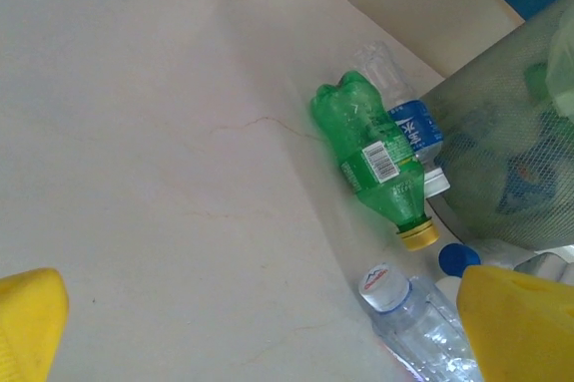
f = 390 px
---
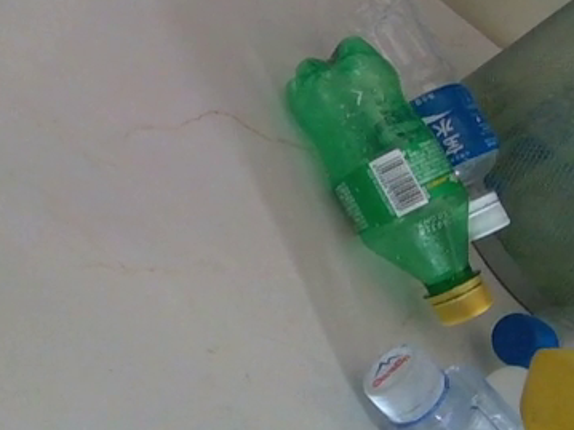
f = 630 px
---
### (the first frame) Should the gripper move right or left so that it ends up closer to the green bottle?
Right

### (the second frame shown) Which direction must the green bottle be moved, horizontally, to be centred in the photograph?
Left

